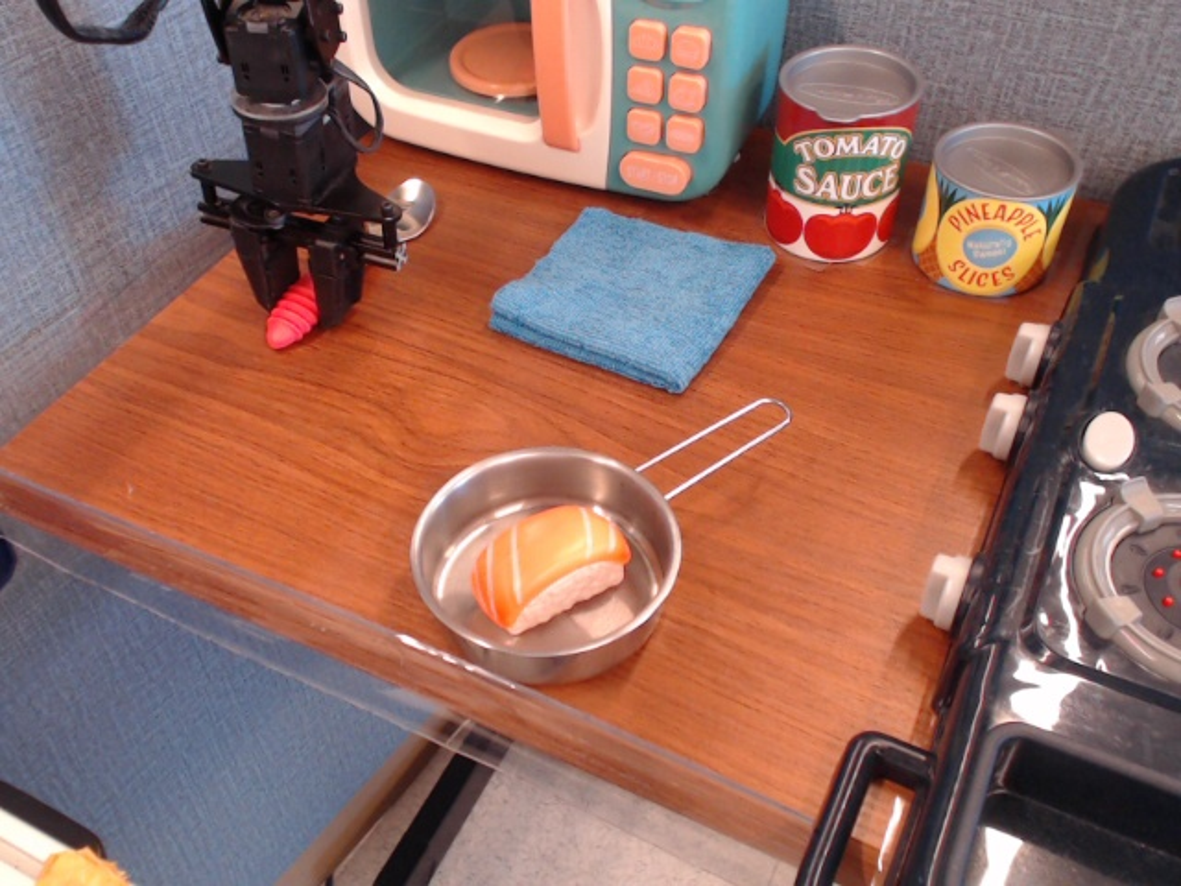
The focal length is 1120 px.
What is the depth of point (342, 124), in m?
0.498
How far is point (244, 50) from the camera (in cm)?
44.5
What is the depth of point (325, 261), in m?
0.504
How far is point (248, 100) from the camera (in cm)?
46.0
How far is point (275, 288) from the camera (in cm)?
53.9
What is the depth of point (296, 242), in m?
0.516
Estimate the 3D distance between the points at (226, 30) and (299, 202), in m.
0.077
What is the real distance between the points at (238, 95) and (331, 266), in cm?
8.2
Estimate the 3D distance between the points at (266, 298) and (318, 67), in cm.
12.1
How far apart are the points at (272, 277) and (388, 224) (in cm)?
7.6
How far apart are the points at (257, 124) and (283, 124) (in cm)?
1.1
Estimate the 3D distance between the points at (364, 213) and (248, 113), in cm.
6.2
